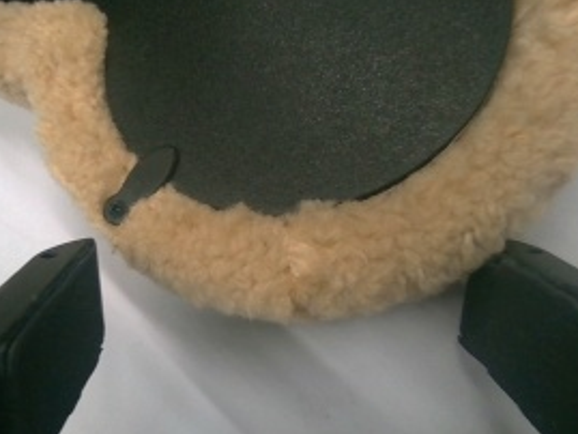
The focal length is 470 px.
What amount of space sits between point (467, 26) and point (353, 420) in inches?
3.50

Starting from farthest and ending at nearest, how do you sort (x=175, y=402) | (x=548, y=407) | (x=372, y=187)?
(x=175, y=402), (x=372, y=187), (x=548, y=407)

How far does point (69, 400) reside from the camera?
0.247 feet

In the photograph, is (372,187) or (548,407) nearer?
(548,407)

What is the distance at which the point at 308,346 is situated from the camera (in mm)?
115

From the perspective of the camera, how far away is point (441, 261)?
0.091 meters

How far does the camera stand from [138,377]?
0.392 ft

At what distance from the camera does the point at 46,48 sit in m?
0.111

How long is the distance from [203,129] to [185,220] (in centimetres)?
2.2

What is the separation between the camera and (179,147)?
0.104 meters

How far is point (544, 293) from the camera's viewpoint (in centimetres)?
7.3

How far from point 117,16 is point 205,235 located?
0.064m

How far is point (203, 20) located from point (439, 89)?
0.056 m

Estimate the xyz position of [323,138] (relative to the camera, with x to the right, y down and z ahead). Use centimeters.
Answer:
(0.7, -1.6, 10.0)

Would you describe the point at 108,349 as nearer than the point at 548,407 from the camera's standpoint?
No

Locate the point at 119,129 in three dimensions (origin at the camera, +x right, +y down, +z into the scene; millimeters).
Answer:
(-40, -21, 108)

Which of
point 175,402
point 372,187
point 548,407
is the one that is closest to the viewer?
point 548,407

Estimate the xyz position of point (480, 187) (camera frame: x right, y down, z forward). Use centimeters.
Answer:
(3.6, -0.5, 9.2)

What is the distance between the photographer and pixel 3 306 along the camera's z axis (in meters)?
0.065

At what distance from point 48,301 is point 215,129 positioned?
5.2 centimetres

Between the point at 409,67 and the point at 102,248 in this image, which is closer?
the point at 409,67

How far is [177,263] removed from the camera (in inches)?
3.75

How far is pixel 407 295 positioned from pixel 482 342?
1.5 cm
